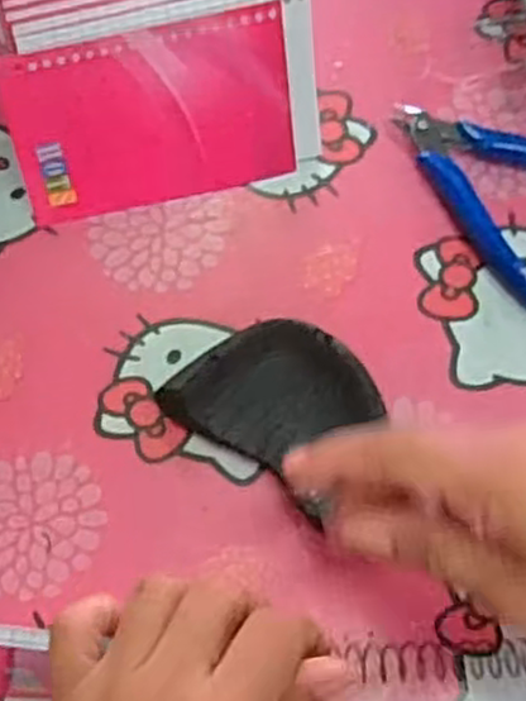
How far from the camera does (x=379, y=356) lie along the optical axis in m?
0.41

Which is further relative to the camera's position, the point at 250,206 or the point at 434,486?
the point at 250,206

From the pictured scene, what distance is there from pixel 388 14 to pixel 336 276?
156 millimetres

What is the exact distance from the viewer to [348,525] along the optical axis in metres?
0.30

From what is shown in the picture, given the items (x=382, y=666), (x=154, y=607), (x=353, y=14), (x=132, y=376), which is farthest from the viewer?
(x=353, y=14)

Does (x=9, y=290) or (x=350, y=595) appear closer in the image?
(x=350, y=595)

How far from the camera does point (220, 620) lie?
26.8cm

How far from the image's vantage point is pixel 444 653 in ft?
1.19

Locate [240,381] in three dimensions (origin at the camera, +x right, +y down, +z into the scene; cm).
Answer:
(-1.0, 1.4, 37.8)

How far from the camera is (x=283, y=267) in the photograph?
0.43 m

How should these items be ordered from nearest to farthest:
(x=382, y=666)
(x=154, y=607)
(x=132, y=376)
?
(x=154, y=607)
(x=382, y=666)
(x=132, y=376)

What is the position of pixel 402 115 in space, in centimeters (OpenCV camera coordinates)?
(6.8, -11.5, 45.4)

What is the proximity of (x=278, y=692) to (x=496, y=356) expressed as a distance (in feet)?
0.68

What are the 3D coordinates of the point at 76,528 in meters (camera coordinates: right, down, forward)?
(-0.081, 0.077, 0.376)

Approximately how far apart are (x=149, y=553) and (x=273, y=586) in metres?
0.05

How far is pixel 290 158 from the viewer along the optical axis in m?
0.44

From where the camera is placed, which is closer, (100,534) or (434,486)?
(434,486)

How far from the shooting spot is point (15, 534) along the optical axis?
0.37 m

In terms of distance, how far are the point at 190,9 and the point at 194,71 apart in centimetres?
2.6

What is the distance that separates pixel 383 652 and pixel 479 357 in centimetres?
13.9

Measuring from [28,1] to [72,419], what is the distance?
7.22 inches

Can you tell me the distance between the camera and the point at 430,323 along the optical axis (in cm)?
41.8

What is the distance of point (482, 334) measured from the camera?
417 mm
